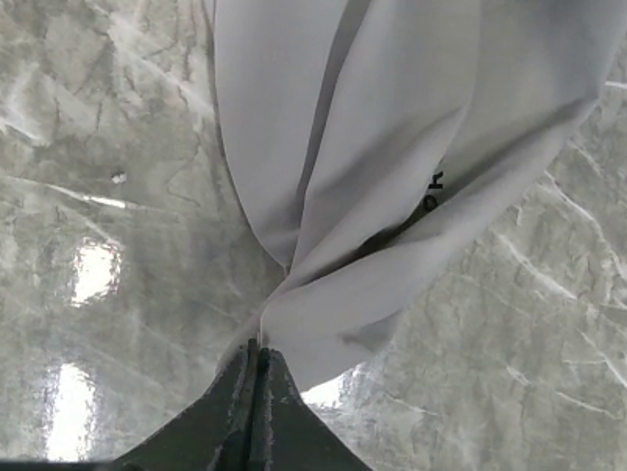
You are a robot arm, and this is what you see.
The estimated depth of the underwear near 382,100 from the camera is 20.8 centimeters.
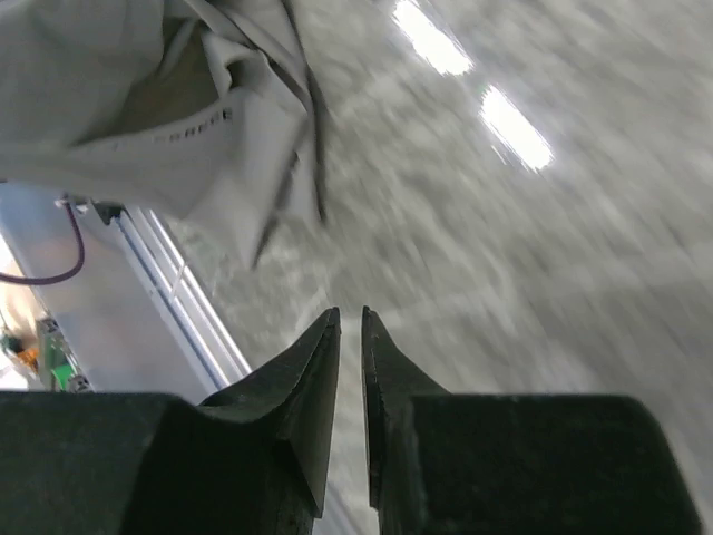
The estimated depth of the table near 535,256 from the camera is 17.1 centimeters.
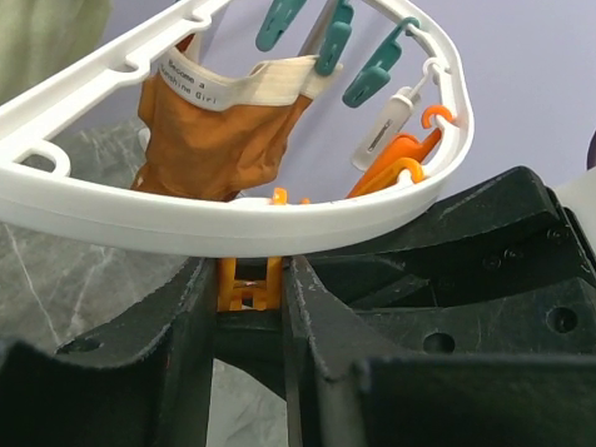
The estimated depth of the orange peg near 247,287 from the camera is 15.6 centimeters.
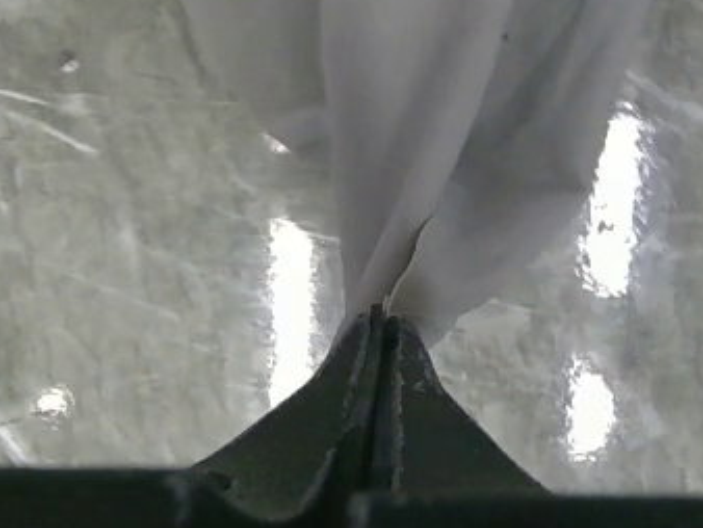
The estimated depth of the point at 550,423 from the camera is 22.9 centimeters.
